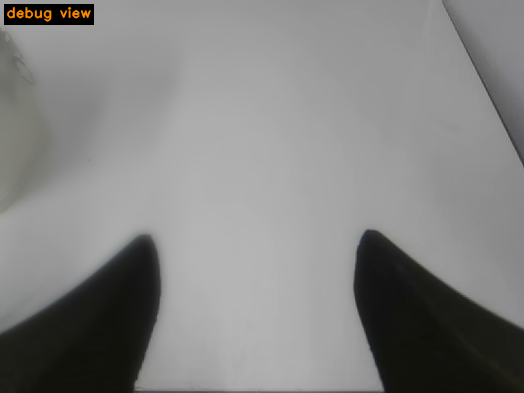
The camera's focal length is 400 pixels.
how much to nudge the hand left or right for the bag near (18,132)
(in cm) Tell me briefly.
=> 21.0 centimeters left, roughly.
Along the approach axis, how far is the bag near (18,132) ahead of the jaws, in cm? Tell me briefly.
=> That'd be 25.2 centimeters.
